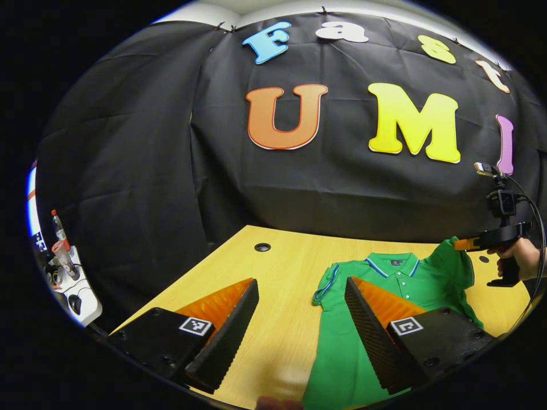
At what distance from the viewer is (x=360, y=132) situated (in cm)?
46.9

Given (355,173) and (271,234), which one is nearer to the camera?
(355,173)

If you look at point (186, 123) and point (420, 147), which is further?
point (186, 123)

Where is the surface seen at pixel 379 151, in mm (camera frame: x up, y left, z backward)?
(188, -314, -462)

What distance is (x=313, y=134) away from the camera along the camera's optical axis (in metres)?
0.53

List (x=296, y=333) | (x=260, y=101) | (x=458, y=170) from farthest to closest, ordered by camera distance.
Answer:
(x=260, y=101)
(x=458, y=170)
(x=296, y=333)

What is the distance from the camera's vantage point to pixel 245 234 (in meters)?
0.65

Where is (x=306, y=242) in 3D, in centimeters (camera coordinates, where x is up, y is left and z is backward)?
(-14.0, -10.6, -57.3)

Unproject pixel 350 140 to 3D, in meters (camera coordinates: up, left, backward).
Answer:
(0.228, -0.228, -0.489)

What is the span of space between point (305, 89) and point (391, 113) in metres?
0.30

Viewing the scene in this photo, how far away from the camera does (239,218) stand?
733mm

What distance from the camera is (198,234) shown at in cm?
75.0

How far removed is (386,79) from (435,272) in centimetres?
68.6

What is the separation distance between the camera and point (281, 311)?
303 mm

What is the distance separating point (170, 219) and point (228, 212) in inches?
9.61

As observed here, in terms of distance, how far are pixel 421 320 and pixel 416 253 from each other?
538mm

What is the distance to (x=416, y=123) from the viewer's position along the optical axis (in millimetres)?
377

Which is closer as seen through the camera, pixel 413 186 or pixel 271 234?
pixel 413 186

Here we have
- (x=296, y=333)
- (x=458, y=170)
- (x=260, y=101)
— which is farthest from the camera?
(x=260, y=101)

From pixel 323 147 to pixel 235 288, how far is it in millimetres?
523

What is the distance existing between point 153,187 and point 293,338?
0.67 meters

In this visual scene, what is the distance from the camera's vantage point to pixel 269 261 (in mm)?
483

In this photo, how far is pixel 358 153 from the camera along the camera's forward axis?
1.609 ft
